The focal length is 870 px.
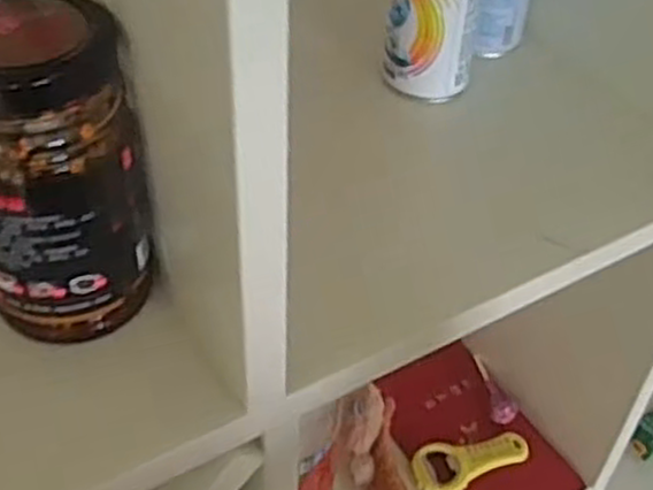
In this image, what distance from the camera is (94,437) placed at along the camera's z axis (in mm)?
535

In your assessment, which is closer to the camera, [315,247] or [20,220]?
[20,220]

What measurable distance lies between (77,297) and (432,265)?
29.0 centimetres

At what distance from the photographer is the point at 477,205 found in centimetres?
57.3

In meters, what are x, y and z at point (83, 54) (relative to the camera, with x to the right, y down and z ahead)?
(-0.082, -0.065, 0.305)

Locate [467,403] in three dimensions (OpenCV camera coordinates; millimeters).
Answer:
(120, 134, 735)

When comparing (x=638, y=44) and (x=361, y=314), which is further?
(x=361, y=314)

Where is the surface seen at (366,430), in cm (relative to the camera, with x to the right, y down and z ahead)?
(3.1, 14.1, 66.4)

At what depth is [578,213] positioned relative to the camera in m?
0.549

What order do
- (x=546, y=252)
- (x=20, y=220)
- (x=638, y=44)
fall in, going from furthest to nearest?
1. (x=546, y=252)
2. (x=638, y=44)
3. (x=20, y=220)

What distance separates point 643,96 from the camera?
0.512 m

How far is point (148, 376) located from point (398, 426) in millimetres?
246

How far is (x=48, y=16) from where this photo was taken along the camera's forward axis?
0.313 meters

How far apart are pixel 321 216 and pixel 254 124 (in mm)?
327

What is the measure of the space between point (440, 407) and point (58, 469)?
0.333 metres

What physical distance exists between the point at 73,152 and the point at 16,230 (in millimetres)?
37

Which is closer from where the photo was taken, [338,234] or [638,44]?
[638,44]

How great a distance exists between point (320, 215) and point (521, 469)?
0.284 m

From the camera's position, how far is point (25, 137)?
0.304 metres

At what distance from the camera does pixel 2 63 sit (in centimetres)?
29.7

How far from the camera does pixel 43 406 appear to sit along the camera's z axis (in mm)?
519

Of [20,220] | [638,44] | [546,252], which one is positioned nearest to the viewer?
[20,220]

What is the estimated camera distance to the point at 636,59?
1.677ft
